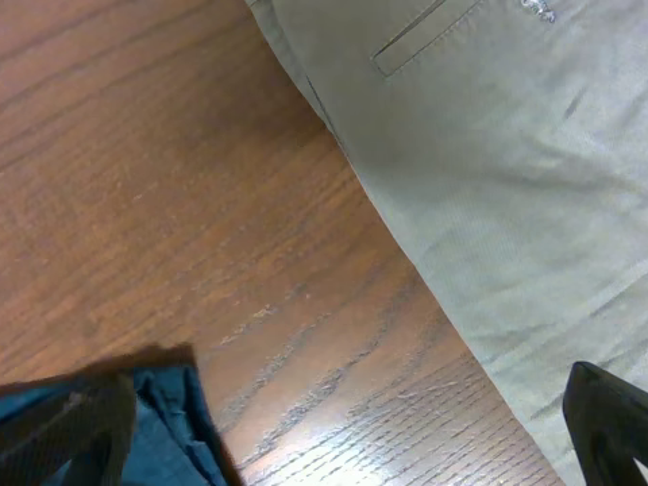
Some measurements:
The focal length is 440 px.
Does aligning the hand with the slit back pocket involve moving right?
A. Yes
B. No

A. Yes

Up-down offset from the TCP line to the slit back pocket, per the wrist camera?
A. 7.7 cm down
B. 7.7 cm up

B. 7.7 cm up

what's the forward distance to the slit back pocket from the fingertips along the gripper's axis
A. 13.8 cm
B. 8.6 cm
C. 22.1 cm

A. 13.8 cm

